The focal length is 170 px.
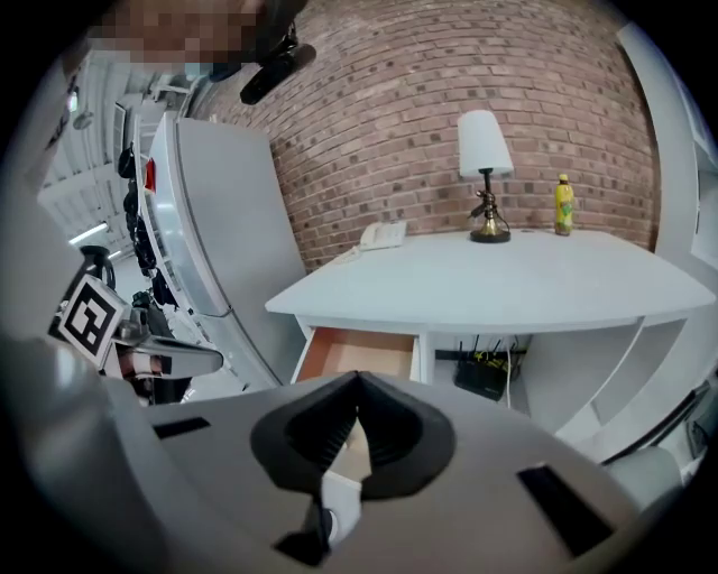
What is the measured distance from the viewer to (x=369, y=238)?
62.8 centimetres

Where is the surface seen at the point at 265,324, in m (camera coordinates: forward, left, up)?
(0.730, 0.453, -0.169)

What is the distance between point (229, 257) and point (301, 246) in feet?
1.567

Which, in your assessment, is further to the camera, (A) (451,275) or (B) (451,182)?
(B) (451,182)

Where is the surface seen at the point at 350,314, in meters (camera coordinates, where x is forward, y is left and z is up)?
(0.264, 0.017, -0.041)

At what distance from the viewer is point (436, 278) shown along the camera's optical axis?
1.001ft

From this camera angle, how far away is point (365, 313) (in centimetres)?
25.3

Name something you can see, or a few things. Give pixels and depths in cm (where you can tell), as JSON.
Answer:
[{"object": "phone", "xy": [381, 233], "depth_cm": 65.6}, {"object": "lamp", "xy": [484, 157], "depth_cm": 31.1}, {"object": "yellow bottle", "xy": [563, 204]}, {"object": "drawer", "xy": [360, 352], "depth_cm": 47.9}]

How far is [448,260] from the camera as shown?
378 millimetres

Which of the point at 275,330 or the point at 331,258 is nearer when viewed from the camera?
the point at 275,330

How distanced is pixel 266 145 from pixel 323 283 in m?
0.900

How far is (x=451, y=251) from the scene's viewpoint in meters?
0.432

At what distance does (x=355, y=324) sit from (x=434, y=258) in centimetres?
25.9

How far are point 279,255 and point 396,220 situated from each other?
0.607 m

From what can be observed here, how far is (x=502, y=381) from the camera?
651 millimetres

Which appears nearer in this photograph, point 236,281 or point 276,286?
point 236,281

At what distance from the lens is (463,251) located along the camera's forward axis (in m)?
0.410

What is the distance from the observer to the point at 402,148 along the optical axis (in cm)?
57.8
